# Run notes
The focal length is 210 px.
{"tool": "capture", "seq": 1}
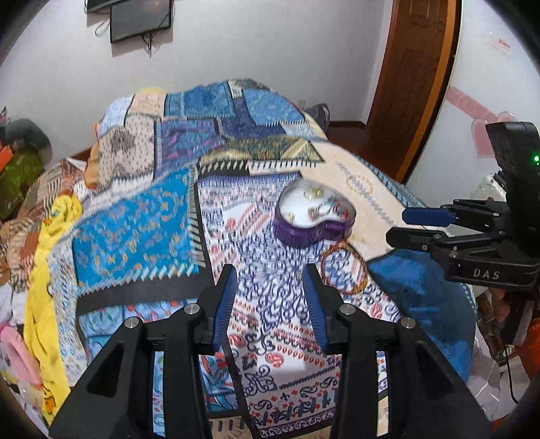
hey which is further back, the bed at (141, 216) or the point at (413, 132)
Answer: The point at (413, 132)
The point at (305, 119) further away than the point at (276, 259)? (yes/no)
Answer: Yes
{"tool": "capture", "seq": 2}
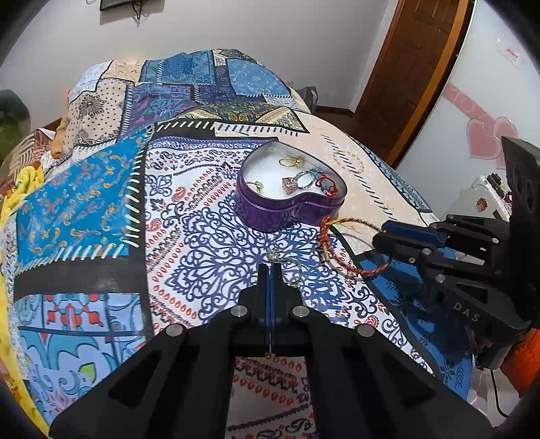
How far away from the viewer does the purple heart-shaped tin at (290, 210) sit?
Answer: 16.2 cm
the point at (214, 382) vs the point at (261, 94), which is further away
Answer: The point at (261, 94)
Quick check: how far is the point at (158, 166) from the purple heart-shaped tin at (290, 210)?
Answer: 14.2 cm
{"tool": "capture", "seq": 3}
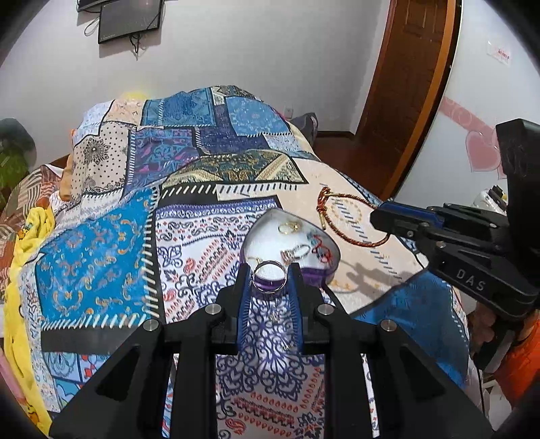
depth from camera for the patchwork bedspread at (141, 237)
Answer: 21.3 cm
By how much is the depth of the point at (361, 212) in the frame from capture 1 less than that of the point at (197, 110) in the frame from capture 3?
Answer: 32.0 cm
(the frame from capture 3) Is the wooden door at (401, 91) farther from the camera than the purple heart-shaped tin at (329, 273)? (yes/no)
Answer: Yes
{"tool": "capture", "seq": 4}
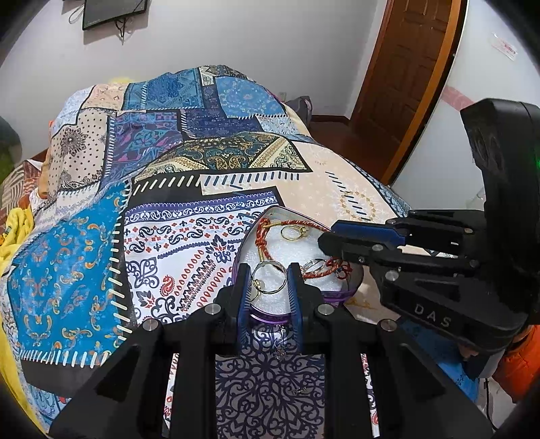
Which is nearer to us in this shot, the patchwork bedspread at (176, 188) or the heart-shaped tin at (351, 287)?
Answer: The heart-shaped tin
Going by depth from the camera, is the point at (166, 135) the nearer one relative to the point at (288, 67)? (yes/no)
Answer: Yes
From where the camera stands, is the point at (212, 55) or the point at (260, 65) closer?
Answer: The point at (212, 55)
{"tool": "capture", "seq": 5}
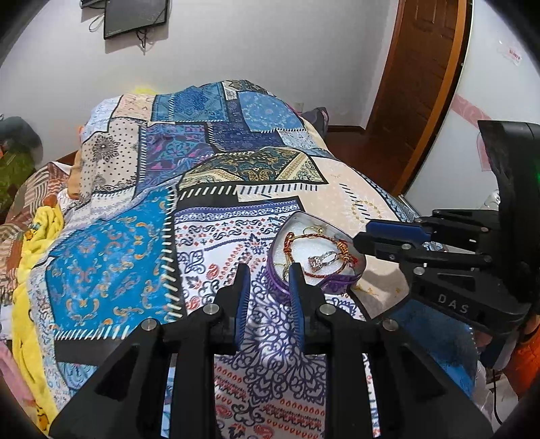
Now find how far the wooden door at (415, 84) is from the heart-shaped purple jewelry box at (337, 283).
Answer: 196.8 cm
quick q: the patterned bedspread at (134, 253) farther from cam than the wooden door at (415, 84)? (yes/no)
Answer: No
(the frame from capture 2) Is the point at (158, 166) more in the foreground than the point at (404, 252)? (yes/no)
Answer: No
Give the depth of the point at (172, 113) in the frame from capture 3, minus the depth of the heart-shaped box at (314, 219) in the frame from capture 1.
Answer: 34.7 cm
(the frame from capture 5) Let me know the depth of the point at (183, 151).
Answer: 45.0 cm
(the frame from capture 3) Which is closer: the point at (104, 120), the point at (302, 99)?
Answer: The point at (104, 120)
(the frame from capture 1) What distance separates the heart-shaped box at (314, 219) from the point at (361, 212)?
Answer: 10.9 cm
